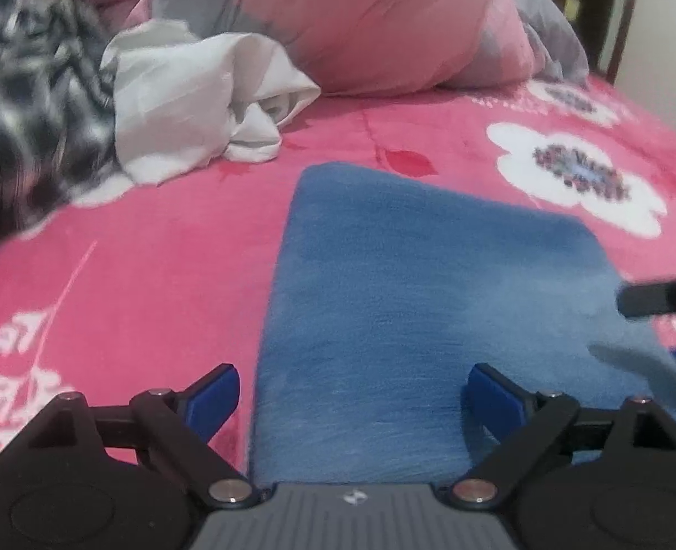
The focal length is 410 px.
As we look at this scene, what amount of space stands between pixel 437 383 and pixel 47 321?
9.06 inches

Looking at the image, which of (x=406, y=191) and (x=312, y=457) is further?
(x=406, y=191)

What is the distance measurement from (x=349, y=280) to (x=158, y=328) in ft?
0.38

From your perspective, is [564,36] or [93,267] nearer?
[93,267]

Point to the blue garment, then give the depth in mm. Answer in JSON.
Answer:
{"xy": [438, 316], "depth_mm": 182}

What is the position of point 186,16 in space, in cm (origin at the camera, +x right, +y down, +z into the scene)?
(-17.0, -28.3, 37.0)

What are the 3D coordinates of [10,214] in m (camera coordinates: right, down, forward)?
(-0.276, -0.050, 0.265)

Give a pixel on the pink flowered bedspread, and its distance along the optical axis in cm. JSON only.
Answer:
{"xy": [139, 282], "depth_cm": 24.8}

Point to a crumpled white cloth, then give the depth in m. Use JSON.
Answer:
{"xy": [206, 105], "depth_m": 0.344}

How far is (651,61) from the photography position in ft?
4.29

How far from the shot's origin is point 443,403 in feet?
0.48

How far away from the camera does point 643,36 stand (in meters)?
1.31

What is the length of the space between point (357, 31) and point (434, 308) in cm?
39.4

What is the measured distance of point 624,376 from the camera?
0.544ft

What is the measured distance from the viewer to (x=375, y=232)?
0.21 m

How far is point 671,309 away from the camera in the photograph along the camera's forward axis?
148mm

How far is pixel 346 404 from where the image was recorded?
0.466 feet

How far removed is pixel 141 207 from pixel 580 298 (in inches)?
13.12

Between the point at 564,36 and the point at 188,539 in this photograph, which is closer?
the point at 188,539

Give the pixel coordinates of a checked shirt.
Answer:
(11, 88)

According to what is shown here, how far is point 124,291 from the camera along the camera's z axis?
242mm
